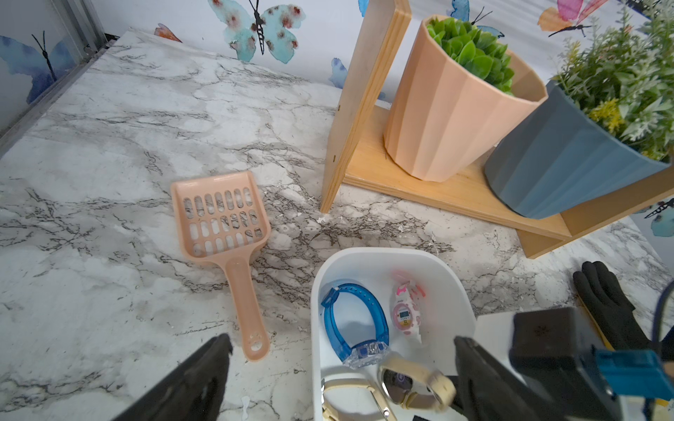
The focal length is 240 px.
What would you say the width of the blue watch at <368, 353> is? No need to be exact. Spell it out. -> sixty-six millimetres
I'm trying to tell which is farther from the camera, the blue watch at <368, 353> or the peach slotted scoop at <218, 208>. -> the peach slotted scoop
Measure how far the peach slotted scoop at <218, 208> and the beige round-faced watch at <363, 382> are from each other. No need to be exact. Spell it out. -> two hundred thirty-seven millimetres
